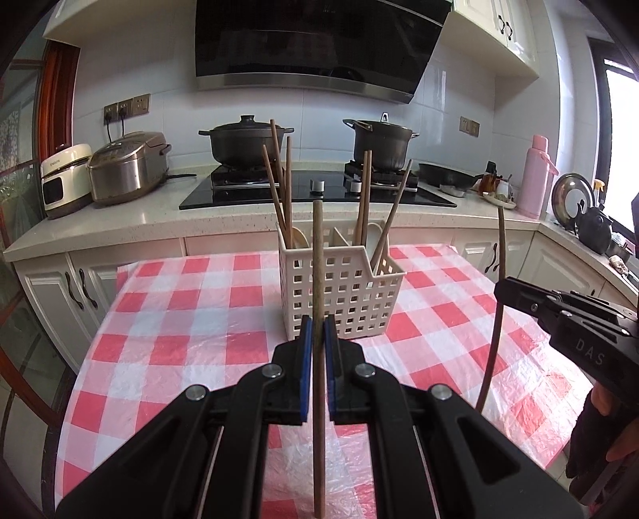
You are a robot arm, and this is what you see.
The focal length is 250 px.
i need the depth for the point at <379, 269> I'd estimate 33 centimetres.
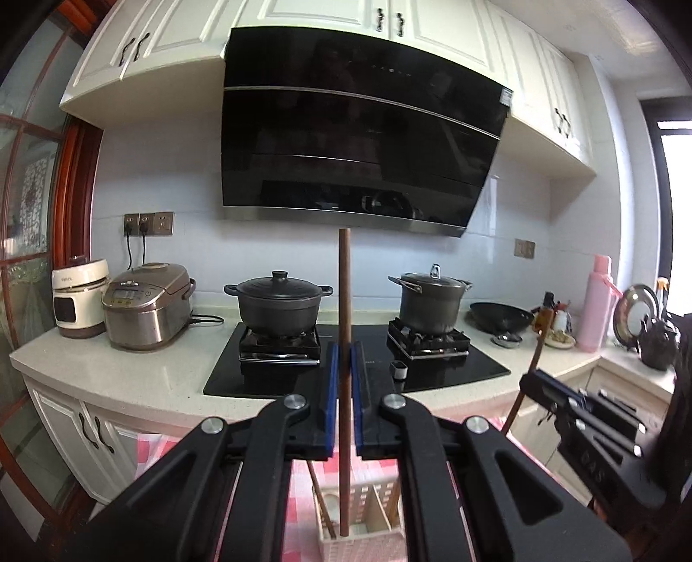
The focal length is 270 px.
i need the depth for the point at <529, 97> I'd estimate 64 centimetres.
